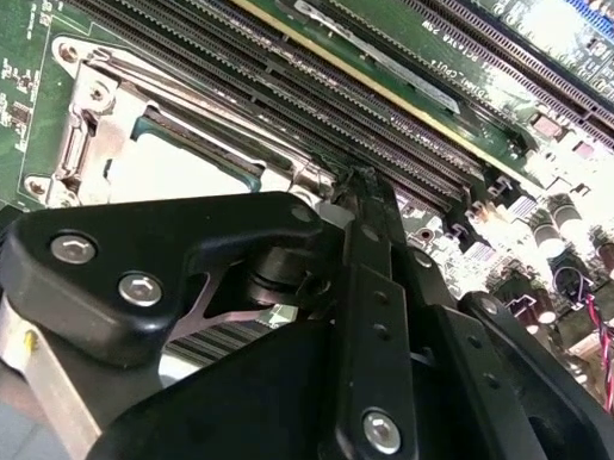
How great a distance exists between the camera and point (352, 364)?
0.238ft

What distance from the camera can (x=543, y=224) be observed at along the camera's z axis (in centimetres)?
15.6

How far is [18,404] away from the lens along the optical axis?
83 mm

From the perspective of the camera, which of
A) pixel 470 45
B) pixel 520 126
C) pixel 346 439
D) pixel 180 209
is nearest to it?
pixel 346 439

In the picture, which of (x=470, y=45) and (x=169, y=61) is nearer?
(x=470, y=45)

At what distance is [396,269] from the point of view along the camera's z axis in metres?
0.12

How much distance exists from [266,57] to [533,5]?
72 millimetres

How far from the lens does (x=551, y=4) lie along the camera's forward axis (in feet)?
0.38

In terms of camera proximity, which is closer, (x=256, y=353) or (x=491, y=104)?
(x=256, y=353)

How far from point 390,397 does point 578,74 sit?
109mm

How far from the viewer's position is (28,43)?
0.474 feet

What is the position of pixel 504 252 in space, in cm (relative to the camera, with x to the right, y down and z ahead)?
(7.1, 0.8, 16.5)

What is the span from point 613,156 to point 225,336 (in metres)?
0.17

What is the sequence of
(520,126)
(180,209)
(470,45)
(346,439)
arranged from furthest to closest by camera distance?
(520,126) → (470,45) → (180,209) → (346,439)

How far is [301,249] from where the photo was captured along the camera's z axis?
11.0 cm

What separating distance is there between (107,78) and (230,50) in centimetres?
3.8

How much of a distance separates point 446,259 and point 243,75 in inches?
3.73

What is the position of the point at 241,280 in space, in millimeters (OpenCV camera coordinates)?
(-15, 12, 110)

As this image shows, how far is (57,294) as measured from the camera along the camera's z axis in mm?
70

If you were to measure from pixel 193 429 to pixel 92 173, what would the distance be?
0.12 metres

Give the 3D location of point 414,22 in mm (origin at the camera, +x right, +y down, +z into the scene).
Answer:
(29, -56, 124)

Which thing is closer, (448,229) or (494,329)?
(494,329)

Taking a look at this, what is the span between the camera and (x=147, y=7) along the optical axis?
12.9cm
